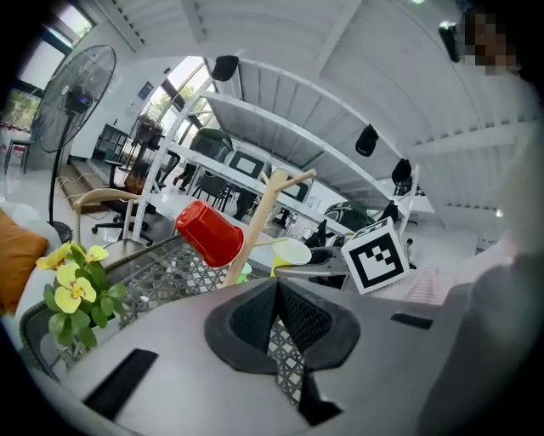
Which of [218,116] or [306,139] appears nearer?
[306,139]

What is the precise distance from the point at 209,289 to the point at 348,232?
83.4cm

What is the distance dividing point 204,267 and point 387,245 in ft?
1.637

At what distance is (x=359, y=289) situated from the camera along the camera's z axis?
0.123 m

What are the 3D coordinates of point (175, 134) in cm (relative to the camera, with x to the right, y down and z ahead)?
(-64.4, -52.6, 62.5)

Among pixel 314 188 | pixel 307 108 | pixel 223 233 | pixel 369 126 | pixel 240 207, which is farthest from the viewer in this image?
pixel 314 188

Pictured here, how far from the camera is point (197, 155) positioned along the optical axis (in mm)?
640

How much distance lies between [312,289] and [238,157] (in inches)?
36.01

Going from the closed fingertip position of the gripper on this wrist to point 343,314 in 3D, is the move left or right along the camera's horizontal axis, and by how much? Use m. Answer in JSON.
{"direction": "right", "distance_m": 0.028}

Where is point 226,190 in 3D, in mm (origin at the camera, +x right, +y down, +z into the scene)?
(-840, -448, 2127)

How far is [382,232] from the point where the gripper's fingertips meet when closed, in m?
0.116

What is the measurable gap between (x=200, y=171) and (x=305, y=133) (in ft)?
3.629

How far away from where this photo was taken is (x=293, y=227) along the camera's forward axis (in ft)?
13.934

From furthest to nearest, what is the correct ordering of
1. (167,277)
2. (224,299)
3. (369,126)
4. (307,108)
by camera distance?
(307,108) → (369,126) → (167,277) → (224,299)

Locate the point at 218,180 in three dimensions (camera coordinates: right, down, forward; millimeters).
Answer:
(-887, -562, 1867)

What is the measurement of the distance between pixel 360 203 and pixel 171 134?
1844mm

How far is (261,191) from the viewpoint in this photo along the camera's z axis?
700 millimetres

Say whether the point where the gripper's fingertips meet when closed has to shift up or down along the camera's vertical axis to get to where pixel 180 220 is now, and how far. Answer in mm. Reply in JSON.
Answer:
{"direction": "up", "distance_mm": 47}

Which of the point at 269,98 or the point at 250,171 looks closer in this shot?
the point at 250,171

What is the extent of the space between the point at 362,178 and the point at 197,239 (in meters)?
1.012

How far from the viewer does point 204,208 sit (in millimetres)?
138

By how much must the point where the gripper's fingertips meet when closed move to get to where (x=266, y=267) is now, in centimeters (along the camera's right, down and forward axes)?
(-5.8, 25.7, 62.6)

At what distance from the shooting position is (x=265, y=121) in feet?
2.417

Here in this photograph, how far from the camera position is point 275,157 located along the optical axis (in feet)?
4.095

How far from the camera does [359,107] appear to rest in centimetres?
117.6

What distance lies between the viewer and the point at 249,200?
7.639ft

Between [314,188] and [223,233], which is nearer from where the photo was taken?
[223,233]
